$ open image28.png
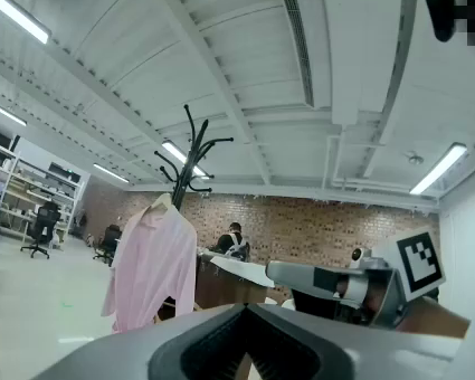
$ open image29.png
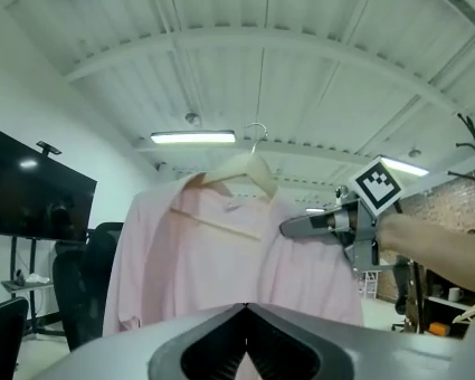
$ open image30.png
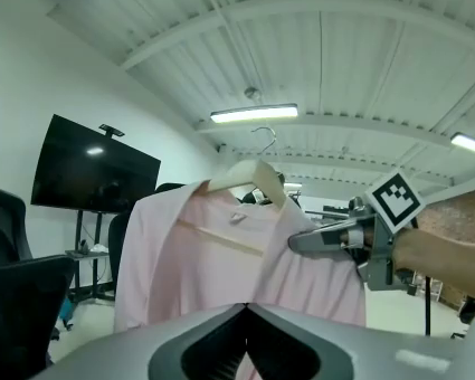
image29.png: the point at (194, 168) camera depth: 4.1 m
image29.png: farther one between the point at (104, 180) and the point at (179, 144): the point at (179, 144)
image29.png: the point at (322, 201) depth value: 4.8 m
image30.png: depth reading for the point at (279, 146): 3.7 m
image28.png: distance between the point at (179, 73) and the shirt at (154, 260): 2.2 m
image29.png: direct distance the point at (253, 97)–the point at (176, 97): 1.0 m
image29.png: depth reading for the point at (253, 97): 2.1 m
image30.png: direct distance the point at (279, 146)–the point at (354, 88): 2.0 m
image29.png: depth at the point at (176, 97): 2.1 m
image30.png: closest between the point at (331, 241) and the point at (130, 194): the point at (331, 241)
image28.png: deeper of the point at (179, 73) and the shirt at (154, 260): the point at (179, 73)
